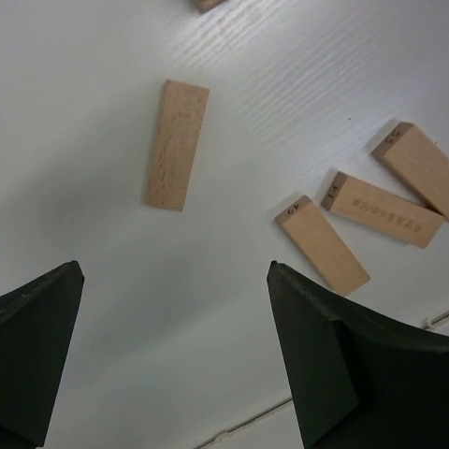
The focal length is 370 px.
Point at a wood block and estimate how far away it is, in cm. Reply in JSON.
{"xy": [301, 220], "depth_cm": 23.4}
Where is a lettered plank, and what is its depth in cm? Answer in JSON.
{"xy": [364, 203], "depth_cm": 23.1}
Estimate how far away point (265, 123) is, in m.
0.224
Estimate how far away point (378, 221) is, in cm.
23.5
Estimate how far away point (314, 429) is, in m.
0.095
